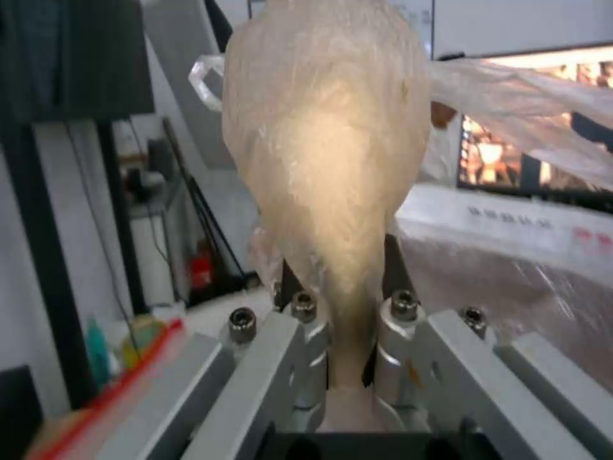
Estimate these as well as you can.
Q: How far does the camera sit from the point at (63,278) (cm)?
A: 63.8 centimeters
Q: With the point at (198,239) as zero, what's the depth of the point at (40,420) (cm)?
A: -232.1 centimeters
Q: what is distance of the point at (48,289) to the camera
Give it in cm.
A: 63.2 centimeters
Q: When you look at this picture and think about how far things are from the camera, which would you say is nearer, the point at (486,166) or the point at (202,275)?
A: The point at (486,166)
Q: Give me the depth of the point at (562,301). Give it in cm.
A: 23.7 centimeters
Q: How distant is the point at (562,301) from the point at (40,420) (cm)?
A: 79.0 centimeters
